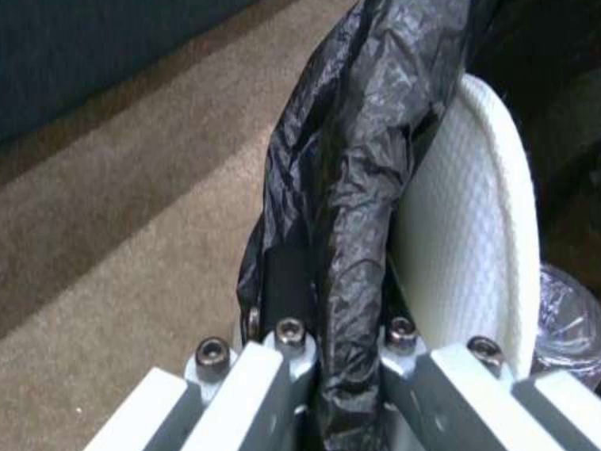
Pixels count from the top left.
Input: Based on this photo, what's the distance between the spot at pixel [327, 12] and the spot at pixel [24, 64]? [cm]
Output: 55.3
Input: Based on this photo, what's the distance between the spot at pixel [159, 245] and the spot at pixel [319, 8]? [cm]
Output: 43.7
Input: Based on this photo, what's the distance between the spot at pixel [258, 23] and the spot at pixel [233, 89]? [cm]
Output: 12.4
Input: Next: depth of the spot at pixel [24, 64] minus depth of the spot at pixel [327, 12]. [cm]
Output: -46.7
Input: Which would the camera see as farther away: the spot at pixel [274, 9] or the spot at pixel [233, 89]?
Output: spot at pixel [274, 9]
